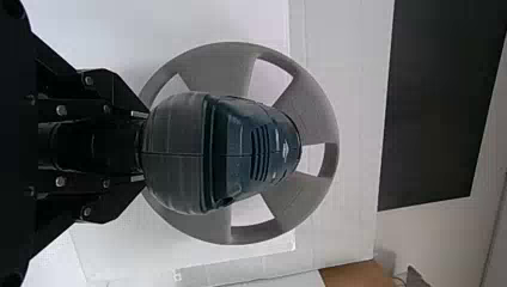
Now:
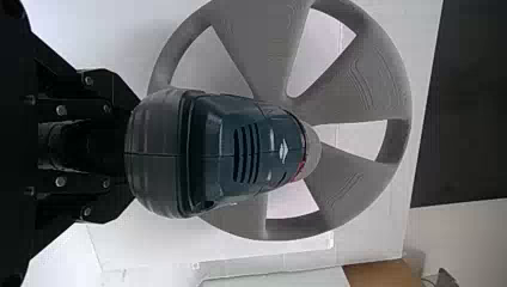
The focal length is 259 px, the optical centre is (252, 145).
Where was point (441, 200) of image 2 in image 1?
[405, 203]
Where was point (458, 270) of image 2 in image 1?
[426, 267]
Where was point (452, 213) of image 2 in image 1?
[416, 215]
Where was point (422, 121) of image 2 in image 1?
[383, 132]
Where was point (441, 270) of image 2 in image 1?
[410, 268]
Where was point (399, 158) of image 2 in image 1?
[333, 173]
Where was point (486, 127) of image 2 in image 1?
[439, 136]
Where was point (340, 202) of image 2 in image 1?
[289, 210]
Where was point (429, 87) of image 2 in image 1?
[388, 102]
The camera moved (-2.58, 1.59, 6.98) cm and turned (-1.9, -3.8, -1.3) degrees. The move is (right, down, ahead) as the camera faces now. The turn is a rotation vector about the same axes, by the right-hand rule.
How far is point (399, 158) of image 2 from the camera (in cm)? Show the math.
Same point in image 1: (333, 173)
Lens distortion: small
Corrected for the turn = (333, 173) rotated by (1.9, 3.8, 1.3) degrees = (351, 167)
Disparity in x = 351 − 399 = -48 px
Pixels from centre = 351 − 252 = 99 px
Depth = (focal length × move right − pixels from centre × move ahead) ÷ disparity = (259 × (-2.58) − 99 × 6.98) ÷ (-48) = (-668.22 − 691.02) ÷ (-48) = -1359.24 ÷ (-48) = 28.3 cm
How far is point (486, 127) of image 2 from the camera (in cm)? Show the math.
Same point in image 1: (439, 136)
Lens distortion: small
Corrected for the turn = (439, 136) rotated by (1.9, 3.8, 1.3) degrees = (467, 131)
Disparity in x = 467 − 486 = -19 px
Pixels from centre = 467 − 252 = 215 px
Depth = (focal length × move right − pixels from centre × move ahead) ÷ disparity = (259 × (-2.58) − 215 × 6.98) ÷ (-19) = (-668.22 − 1500.7) ÷ (-19) = -2168.92 ÷ (-19) = 114.2 cm
